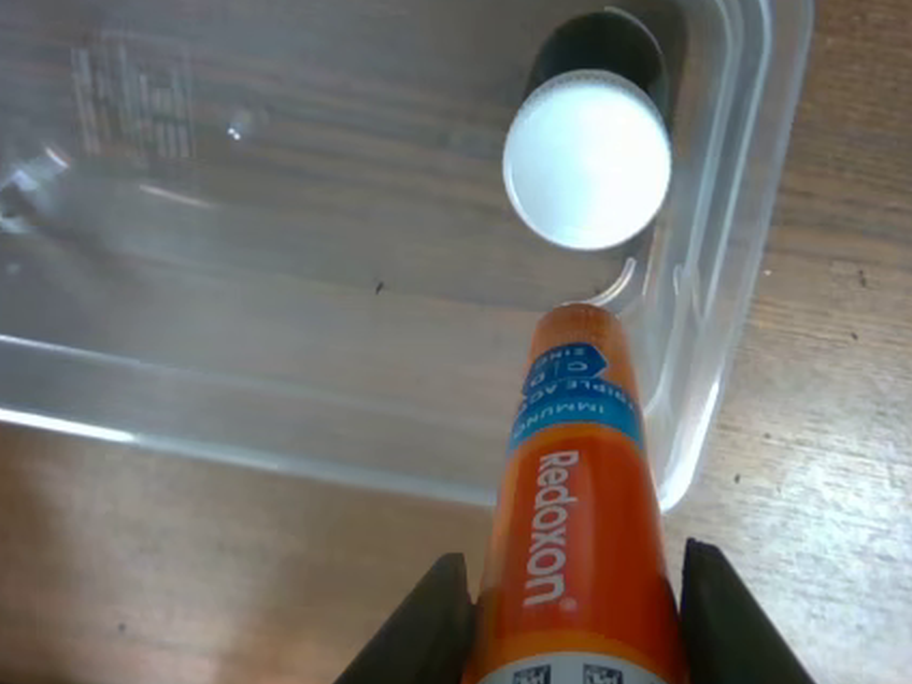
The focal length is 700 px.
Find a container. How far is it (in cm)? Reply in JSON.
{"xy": [205, 261], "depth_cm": 26.5}
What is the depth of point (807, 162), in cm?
22.6
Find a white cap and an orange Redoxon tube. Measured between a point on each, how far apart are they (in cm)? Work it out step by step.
White cap: at (588, 147), depth ≈ 11.9 cm
Orange Redoxon tube: at (575, 661), depth ≈ 7.2 cm
Gap in the image plane ≈ 6.6 cm
Depth gap = 11.9 - 7.2 = 4.7 cm
Distance = sqrt(gap in the image plane^2 + depth gap^2) = sqrt(6.6^2 + 4.7^2) = 8.1 cm
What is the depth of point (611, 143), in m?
0.118
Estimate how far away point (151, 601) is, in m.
0.346
